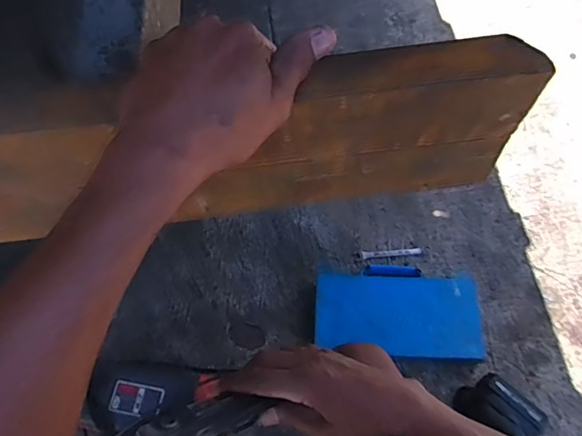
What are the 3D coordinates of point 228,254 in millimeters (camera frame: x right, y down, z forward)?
(-132, 78, 1047)

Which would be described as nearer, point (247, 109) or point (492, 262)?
point (247, 109)

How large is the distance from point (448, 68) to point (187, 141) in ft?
0.572

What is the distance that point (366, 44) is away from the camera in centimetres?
133.4

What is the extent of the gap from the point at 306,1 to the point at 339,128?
3.836ft

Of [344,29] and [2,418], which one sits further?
[344,29]

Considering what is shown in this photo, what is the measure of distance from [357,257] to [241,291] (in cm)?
24.8

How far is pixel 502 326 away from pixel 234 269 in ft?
1.760

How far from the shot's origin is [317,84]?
0.323m

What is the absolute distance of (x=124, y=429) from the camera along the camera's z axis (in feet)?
2.457

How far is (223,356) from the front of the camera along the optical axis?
3.083 feet

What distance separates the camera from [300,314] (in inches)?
37.98

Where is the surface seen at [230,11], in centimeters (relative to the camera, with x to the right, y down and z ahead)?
(-17.2, -58.7, 139.7)

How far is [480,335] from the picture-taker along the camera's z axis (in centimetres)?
89.7

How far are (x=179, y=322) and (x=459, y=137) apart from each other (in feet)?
2.436

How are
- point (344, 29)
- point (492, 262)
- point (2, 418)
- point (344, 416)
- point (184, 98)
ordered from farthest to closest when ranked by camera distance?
point (344, 29) > point (492, 262) > point (344, 416) > point (184, 98) > point (2, 418)

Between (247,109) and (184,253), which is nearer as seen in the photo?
(247,109)

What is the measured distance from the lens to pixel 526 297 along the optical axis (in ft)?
3.154

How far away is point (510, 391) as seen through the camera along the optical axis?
0.802m

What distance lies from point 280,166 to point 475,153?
0.541ft

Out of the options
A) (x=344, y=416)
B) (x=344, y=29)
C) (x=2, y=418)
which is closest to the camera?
(x=2, y=418)

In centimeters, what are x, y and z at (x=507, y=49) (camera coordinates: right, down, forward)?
(14.3, -11.1, 32.6)

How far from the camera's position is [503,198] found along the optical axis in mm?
1070
